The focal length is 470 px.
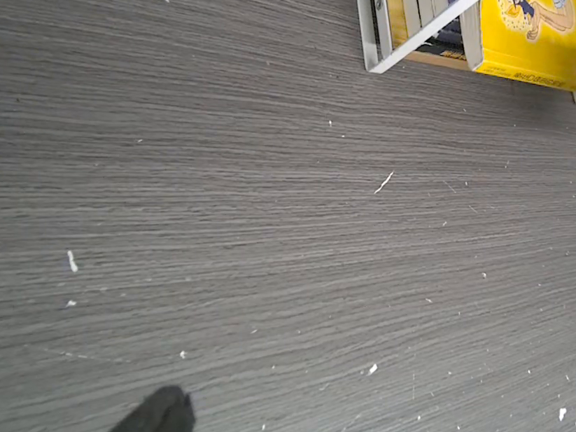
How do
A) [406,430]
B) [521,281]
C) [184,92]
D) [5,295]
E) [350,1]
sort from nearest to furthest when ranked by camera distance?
[5,295], [184,92], [406,430], [350,1], [521,281]

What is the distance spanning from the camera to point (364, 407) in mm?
307

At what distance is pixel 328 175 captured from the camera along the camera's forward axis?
32.1cm

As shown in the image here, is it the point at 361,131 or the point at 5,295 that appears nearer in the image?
the point at 5,295

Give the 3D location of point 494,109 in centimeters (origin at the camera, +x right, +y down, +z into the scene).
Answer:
(18.9, -9.1, 39.8)

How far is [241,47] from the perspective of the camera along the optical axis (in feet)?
1.021

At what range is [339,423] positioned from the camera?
30.0 cm

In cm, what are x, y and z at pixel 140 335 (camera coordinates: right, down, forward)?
(-6.7, 5.2, 26.7)

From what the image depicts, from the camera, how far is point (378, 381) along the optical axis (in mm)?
313

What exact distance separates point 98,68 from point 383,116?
0.183m

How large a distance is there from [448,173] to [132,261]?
0.229 m

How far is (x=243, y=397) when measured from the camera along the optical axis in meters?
0.281

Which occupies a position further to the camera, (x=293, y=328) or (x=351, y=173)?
(x=351, y=173)

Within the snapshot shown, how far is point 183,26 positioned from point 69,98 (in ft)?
0.240

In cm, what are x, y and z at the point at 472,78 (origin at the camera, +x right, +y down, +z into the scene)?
(16.7, -11.7, 39.3)

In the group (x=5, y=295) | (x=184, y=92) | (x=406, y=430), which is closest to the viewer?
(x=5, y=295)

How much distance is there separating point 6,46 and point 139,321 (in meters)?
0.141

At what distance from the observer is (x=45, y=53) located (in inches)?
10.61

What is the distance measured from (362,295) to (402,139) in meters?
0.114

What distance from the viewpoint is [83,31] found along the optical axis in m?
0.278

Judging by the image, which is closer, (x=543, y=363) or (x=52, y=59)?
(x=52, y=59)

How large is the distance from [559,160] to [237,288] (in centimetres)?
33.6

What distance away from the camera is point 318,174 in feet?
1.046
